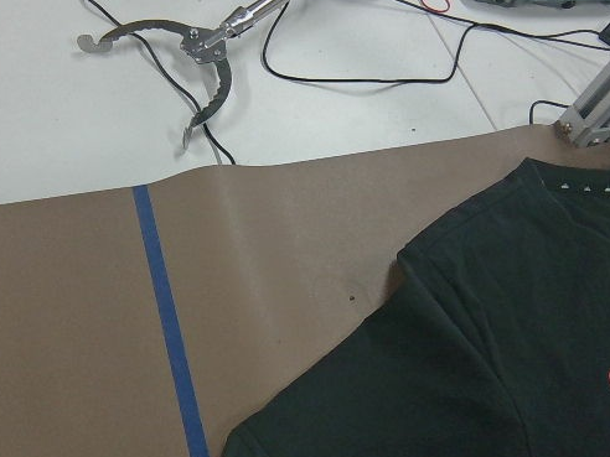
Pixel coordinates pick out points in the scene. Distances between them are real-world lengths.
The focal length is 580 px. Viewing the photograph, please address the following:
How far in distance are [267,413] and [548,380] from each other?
190 mm

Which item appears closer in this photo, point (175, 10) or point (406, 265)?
point (406, 265)

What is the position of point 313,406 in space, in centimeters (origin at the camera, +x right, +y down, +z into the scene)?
(0.5, 10.7, 34.7)

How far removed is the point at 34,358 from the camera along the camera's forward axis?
1.086ft

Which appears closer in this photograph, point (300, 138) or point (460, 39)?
point (300, 138)

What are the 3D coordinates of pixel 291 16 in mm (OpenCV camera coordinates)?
(-16, -254, 688)

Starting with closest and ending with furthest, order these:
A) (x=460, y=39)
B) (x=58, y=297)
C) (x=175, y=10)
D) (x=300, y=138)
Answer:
(x=58, y=297) → (x=300, y=138) → (x=175, y=10) → (x=460, y=39)

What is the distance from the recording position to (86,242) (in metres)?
0.373

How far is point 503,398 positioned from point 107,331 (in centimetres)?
24.9

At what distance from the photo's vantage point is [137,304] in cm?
35.9

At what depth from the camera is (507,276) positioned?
422 millimetres

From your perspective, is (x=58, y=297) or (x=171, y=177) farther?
(x=171, y=177)

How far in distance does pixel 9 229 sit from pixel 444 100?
0.484 metres

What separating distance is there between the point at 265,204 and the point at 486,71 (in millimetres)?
426

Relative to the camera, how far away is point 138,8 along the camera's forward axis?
64.5 cm

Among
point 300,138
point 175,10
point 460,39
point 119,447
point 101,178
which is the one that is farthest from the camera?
point 460,39

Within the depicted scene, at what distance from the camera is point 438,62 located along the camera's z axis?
27.52 inches

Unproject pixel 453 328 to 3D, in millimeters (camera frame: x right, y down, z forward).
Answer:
(95, 65, 372)

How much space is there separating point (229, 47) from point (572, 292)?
0.432 meters

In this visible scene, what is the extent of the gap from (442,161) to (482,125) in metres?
0.217

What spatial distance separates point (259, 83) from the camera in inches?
24.55

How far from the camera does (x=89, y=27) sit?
2.019ft

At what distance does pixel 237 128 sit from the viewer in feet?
1.919
